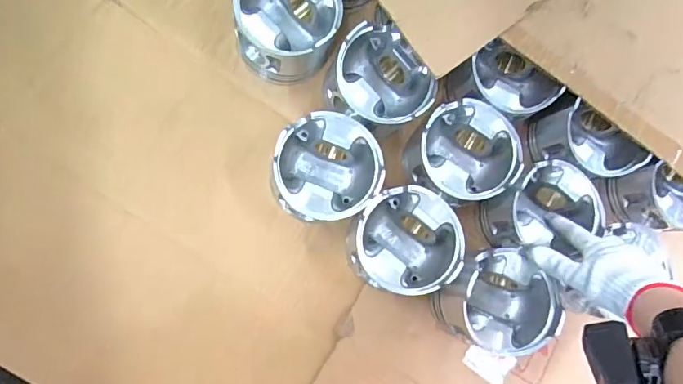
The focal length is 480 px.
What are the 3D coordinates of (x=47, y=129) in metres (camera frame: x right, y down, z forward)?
(-0.323, -0.069, 0.523)

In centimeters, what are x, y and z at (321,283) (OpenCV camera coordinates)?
(-2.3, 10.7, 55.5)

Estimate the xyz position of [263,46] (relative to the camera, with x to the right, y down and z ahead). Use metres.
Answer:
(-0.080, -0.150, 0.489)

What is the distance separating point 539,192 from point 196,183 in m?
0.407

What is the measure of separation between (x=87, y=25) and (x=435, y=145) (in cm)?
42.3

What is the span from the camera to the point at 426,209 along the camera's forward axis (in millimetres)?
503

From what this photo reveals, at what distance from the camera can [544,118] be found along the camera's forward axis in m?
0.568

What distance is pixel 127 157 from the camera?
539 mm

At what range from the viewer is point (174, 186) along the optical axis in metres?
0.542

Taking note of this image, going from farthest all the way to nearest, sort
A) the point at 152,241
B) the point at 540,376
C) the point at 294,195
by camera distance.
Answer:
the point at 540,376 > the point at 152,241 > the point at 294,195

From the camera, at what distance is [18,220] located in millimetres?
505

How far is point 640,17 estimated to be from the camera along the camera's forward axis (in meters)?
0.545

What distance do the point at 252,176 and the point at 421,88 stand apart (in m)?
0.216

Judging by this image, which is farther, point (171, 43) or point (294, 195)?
point (171, 43)

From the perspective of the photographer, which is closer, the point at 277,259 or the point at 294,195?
the point at 294,195

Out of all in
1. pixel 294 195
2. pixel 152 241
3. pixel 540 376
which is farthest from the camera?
pixel 540 376

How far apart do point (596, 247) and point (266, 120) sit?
1.243 feet

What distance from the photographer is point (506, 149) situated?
0.530 metres

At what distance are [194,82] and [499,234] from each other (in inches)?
15.67

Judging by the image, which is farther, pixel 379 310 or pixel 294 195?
pixel 379 310

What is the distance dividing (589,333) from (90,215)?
0.505 metres

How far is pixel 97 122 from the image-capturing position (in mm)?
538

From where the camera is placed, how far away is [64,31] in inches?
21.20
